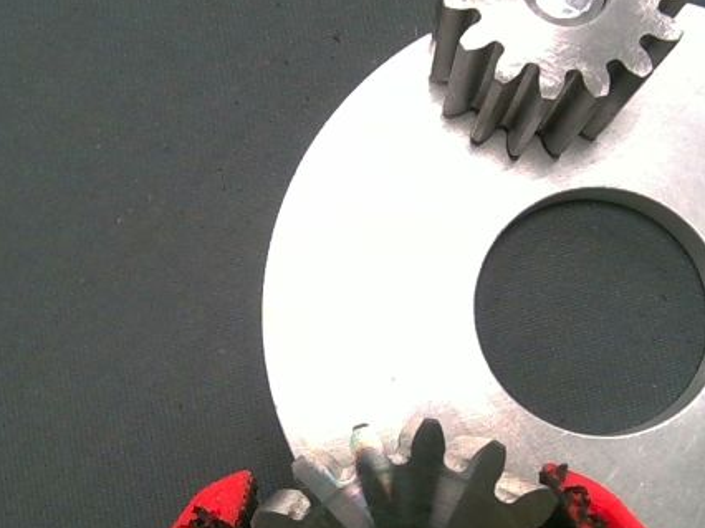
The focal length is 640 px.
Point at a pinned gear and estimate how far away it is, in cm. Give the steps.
Location: (561, 28)
Edge pixels: (434, 48), (671, 48)
Apparent size = 671 − 434 = 237 px
Actual size ≈ 4.3 cm
Depth = focal length × actual size ÷ apparent size = 640 × 4.3 ÷ 237 = 11.6 cm
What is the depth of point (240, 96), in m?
0.14
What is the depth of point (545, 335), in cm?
13.6
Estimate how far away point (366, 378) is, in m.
0.13
